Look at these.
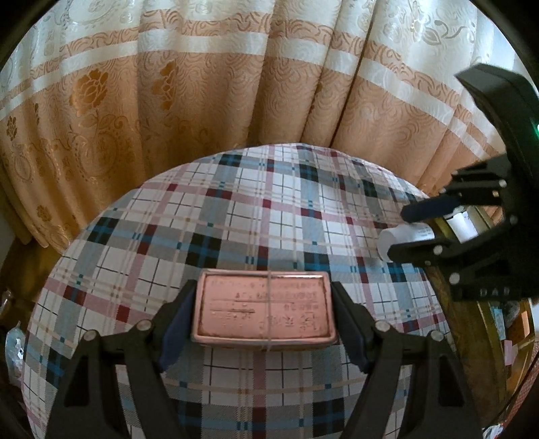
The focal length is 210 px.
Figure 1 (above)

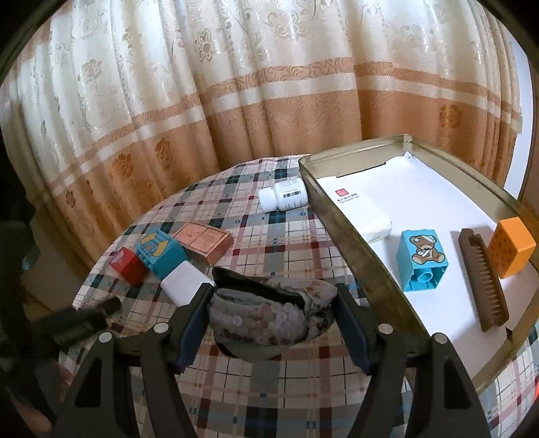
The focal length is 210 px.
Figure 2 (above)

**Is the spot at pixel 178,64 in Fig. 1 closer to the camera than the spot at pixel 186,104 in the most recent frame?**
yep

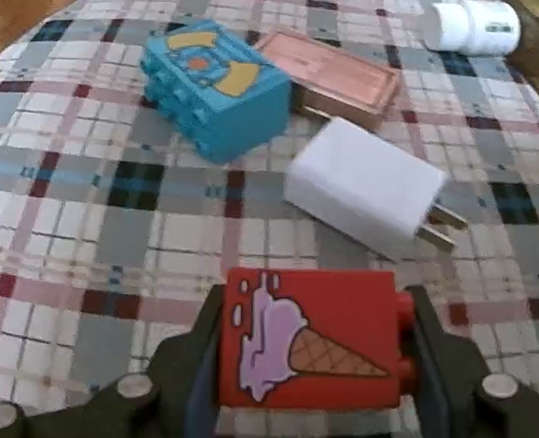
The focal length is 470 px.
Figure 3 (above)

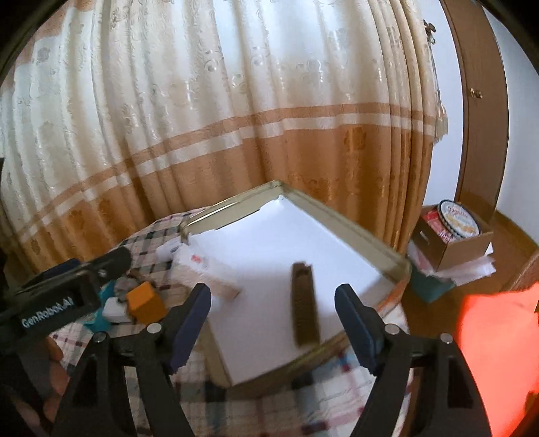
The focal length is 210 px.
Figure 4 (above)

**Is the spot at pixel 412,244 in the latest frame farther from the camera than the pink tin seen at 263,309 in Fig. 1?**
yep

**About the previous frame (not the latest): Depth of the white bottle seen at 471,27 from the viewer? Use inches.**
about 9.3 in

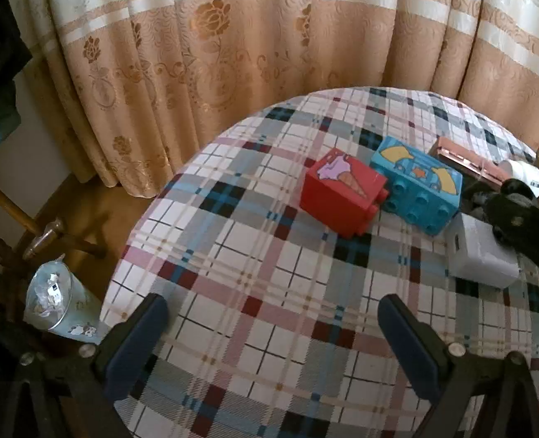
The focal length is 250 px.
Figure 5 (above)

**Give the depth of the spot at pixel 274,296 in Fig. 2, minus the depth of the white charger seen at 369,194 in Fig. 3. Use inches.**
-3.0 in

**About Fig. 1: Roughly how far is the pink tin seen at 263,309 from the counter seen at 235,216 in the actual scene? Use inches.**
about 3.1 in

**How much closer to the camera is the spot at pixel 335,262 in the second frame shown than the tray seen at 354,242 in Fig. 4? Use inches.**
2.3 in

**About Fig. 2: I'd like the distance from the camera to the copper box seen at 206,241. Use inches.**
about 8.5 in

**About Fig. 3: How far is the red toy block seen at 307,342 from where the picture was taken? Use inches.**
about 3.8 in

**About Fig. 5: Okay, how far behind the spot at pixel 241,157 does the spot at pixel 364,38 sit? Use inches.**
about 4.8 in

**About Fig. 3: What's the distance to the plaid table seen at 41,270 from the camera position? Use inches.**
about 6.2 in

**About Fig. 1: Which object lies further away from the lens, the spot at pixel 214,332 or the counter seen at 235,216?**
the counter seen at 235,216

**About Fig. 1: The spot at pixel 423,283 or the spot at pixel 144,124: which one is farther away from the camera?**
the spot at pixel 144,124

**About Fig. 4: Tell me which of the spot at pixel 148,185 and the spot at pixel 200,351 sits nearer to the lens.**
the spot at pixel 200,351

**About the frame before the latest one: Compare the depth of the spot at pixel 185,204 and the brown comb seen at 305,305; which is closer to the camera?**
the brown comb seen at 305,305

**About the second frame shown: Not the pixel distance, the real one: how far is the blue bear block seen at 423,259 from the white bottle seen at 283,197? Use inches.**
about 6.4 in

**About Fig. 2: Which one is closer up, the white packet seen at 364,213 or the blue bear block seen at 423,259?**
the blue bear block

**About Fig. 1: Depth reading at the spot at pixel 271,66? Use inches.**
about 8.9 in

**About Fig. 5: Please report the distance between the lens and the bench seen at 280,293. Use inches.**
about 4.7 in

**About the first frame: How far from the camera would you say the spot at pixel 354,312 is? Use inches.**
about 3.2 in

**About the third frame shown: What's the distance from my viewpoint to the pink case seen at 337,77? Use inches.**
about 8.3 in

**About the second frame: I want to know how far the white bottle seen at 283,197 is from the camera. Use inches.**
about 9.3 in

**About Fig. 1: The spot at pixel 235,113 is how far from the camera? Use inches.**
about 10.4 in

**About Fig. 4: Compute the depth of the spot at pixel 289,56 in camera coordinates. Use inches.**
about 15.3 in

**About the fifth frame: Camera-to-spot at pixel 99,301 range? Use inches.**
about 25.6 in

